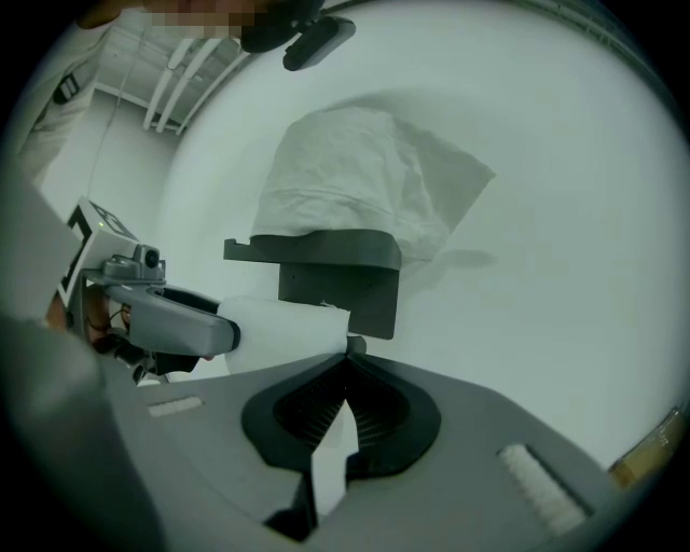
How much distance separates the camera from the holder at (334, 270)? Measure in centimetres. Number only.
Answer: 19.6
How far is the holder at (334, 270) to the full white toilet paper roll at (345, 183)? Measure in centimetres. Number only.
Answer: 11.6
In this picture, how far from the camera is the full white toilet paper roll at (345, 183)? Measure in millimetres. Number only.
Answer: 93
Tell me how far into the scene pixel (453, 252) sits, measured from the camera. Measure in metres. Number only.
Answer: 0.147
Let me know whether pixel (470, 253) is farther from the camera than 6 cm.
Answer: yep
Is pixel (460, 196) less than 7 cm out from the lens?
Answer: nope
